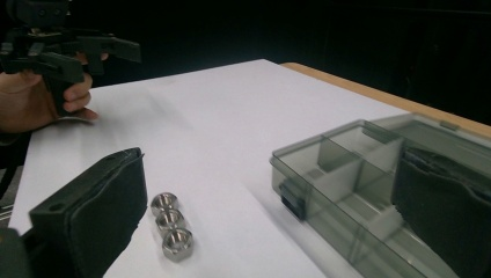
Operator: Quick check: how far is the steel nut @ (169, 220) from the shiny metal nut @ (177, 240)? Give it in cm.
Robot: 2.2 cm.
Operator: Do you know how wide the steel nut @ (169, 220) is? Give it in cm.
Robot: 2.0 cm.
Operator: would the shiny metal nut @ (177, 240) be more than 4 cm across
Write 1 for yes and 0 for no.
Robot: 0
